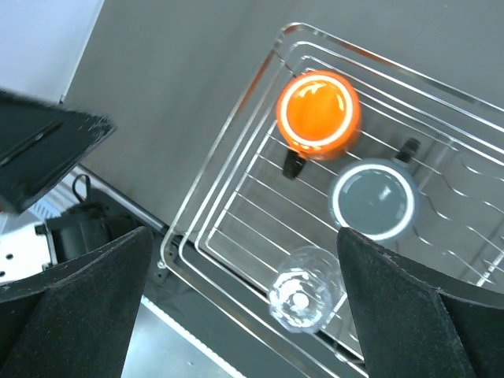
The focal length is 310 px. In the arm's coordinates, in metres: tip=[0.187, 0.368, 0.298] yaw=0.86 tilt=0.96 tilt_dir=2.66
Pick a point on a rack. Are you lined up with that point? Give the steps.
Rack: pixel (244, 216)
Going straight down, the gripper lands at: (311, 217)
Gap right in the picture ~ -0.096 m
Gap up in the picture ~ -0.001 m
Picture right, in the arm's axes = (cos(yaw), sin(yaw)) = (cos(0.86), sin(0.86)) = (0.652, 0.758)
Picture up, in the arm's axes = (-sin(yaw), cos(yaw)) = (-0.758, 0.652)
Move = gap right * picture right + gap up * picture up = -0.096 * (0.652, 0.758) + (-0.001) * (-0.758, 0.652) = (-0.062, -0.073) m
New position = tip + move = (0.187, 0.368) + (-0.062, -0.073) = (0.125, 0.295) m
Distance to move = sqrt((-0.062)**2 + (-0.073)**2) = 0.096 m
Lined up (within 0.02 m)? 0.096 >= 0.02, so no
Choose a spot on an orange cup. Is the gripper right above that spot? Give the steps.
Orange cup: pixel (317, 106)
Going straight down, the gripper lands at: (311, 217)
Gap right in the picture ~ 0.019 m
Gap up in the picture ~ 0.113 m
Picture right, in the arm's axes = (cos(yaw), sin(yaw)) = (cos(0.86), sin(0.86)) = (0.652, 0.758)
Picture up, in the arm's axes = (-sin(yaw), cos(yaw)) = (-0.758, 0.652)
Move = gap right * picture right + gap up * picture up = 0.019 * (0.652, 0.758) + 0.113 * (-0.758, 0.652) = (-0.073, 0.088) m
New position = tip + move = (0.187, 0.368) + (-0.073, 0.088) = (0.114, 0.456) m
Distance to move = sqrt((-0.073)**2 + 0.088**2) = 0.114 m
Lined up (within 0.02 m)? 0.114 >= 0.02, so no
